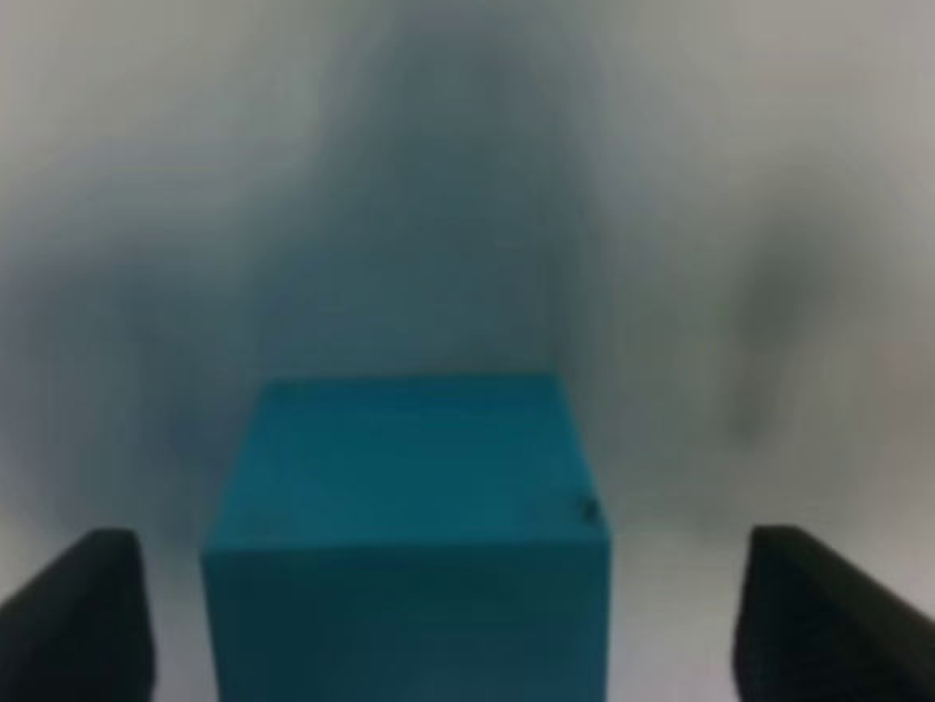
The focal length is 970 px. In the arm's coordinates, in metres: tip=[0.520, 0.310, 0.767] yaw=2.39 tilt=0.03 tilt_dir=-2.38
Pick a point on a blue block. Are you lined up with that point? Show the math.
Blue block: at (408, 550)
Where the gripper would land: (456, 560)
Error right in the picture ≈ -0.006 m
Error up in the picture ≈ 0.015 m
Picture right, in the arm's axes = (cos(yaw), sin(yaw)) = (cos(2.39), sin(2.39)) = (-0.731, 0.683)
Picture up, in the arm's axes = (-sin(yaw), cos(yaw)) = (-0.683, -0.731)
Move = error right × picture right + error up × picture up = -0.006 × (-0.731, 0.683) + 0.015 × (-0.683, -0.731) = (-0.006, -0.015) m
New position = tip + move = (0.520, 0.310) + (-0.006, -0.015) = (0.514, 0.295) m
Length of the move = √((-0.006)² + (-0.015)²) = 0.016 m
Lined up (within 0.02 m)? 0.016 < 0.02, so yes
